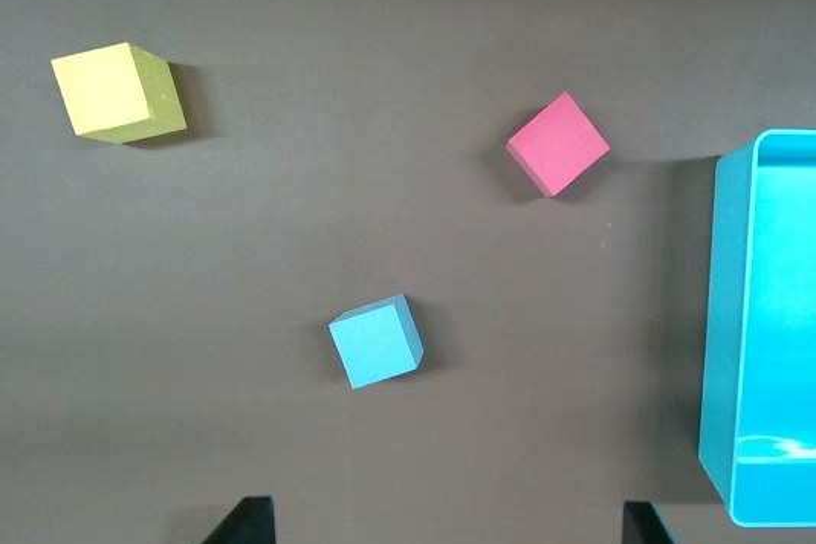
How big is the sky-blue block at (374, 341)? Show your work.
Actual size: about 6.9 cm
Edges: (339, 354), (416, 328)
Apparent size = sqrt((416 - 339)^2 + (354 - 328)^2) = 81 px
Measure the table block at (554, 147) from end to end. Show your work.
Actual size: about 6.5 cm
Edges: (525, 172), (588, 120)
Apparent size = sqrt((588 - 525)^2 + (172 - 120)^2) = 82 px
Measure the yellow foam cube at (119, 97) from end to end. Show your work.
Actual size: about 7.8 cm
Edges: (107, 46), (130, 141)
Apparent size = sqrt((130 - 107)^2 + (141 - 46)^2) = 98 px
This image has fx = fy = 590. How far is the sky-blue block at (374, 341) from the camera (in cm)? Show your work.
Depth = focal length * actual size / apparent size = 590 * 6.9 / 81 = 50.3 cm
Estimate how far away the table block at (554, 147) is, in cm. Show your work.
Depth = focal length * actual size / apparent size = 590 * 6.5 / 82 = 46.8 cm
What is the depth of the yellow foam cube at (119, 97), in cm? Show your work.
Depth = focal length * actual size / apparent size = 590 * 7.8 / 98 = 47.0 cm
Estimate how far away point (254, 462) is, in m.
0.575
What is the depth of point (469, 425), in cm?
57.3
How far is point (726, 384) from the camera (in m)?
0.498
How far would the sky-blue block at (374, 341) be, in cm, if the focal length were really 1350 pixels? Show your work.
Depth = focal length * actual size / apparent size = 1350 * 6.9 / 81 = 115.0 cm
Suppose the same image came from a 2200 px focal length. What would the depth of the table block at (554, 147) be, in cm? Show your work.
Depth = focal length * actual size / apparent size = 2200 * 6.5 / 82 = 174.4 cm
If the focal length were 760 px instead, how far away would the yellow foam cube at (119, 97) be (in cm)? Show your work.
Depth = focal length * actual size / apparent size = 760 * 7.8 / 98 = 60.5 cm
